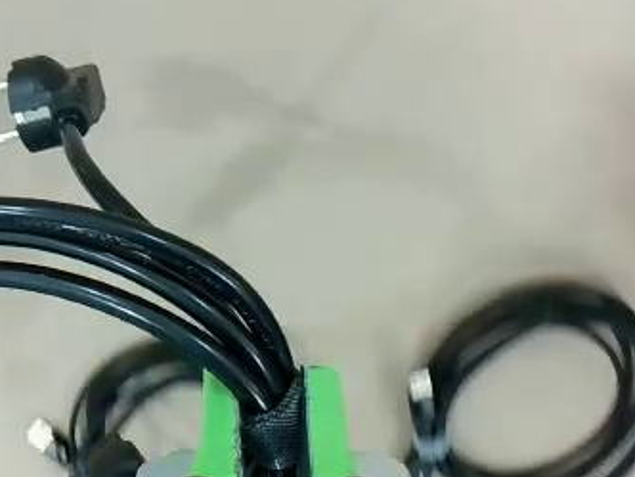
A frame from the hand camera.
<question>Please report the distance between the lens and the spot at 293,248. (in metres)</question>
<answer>0.350 m</answer>
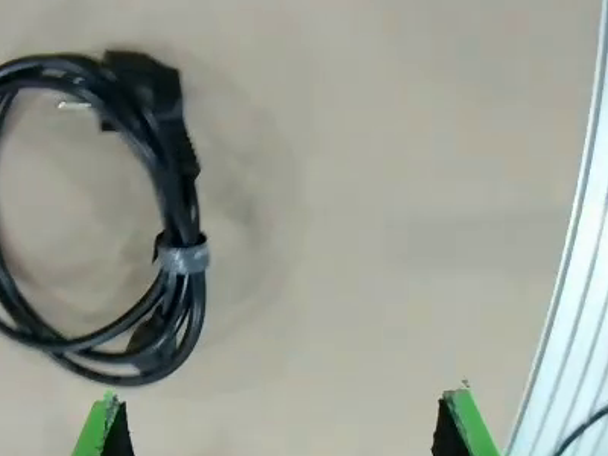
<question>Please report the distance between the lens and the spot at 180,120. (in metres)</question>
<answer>0.228 m</answer>
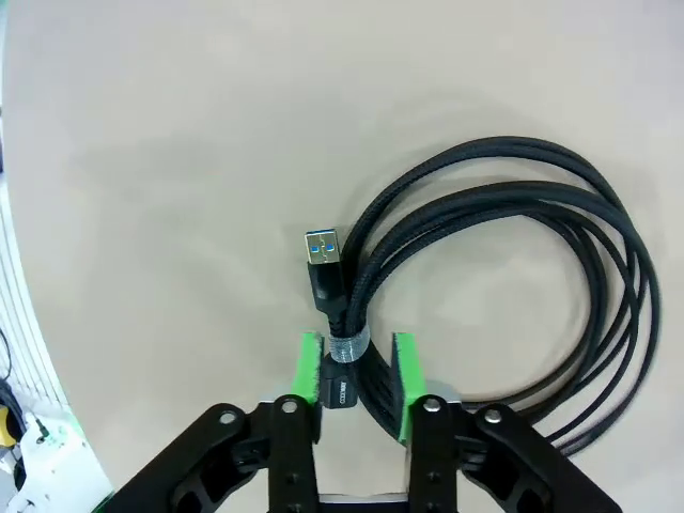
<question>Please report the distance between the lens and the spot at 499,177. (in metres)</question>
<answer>0.146 m</answer>
